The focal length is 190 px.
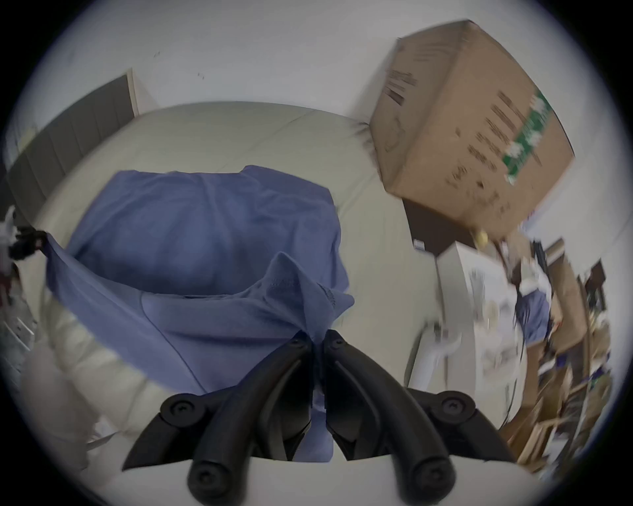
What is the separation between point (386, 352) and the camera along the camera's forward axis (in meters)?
0.235

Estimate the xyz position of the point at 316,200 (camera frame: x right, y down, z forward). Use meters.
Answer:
(0.000, -0.097, 0.336)

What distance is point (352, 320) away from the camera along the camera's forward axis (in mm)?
252

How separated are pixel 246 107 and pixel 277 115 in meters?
0.194

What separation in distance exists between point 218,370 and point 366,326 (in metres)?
0.205

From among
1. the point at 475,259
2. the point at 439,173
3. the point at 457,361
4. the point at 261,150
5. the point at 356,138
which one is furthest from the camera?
the point at 356,138

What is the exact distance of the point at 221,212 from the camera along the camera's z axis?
0.283m

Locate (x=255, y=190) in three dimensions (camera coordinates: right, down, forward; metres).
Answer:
(-0.110, -0.113, 0.315)

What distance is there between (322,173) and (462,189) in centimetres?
37.2

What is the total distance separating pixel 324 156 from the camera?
1.540ft

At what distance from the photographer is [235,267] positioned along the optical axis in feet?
0.812

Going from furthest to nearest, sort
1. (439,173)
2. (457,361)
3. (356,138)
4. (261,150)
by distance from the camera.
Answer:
(356,138)
(261,150)
(439,173)
(457,361)

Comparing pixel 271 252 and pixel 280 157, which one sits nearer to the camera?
pixel 271 252

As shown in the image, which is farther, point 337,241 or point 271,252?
point 337,241

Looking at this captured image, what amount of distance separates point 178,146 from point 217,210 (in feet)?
1.197

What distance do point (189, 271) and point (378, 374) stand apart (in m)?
0.264

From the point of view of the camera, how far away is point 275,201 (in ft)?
1.025

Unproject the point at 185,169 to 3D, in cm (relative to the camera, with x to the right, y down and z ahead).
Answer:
(-30.7, -19.7, 34.4)

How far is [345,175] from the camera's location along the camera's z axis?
0.440 meters

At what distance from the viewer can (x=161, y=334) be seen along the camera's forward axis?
0.168m

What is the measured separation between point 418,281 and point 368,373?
305mm

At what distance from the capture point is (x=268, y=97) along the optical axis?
705 mm
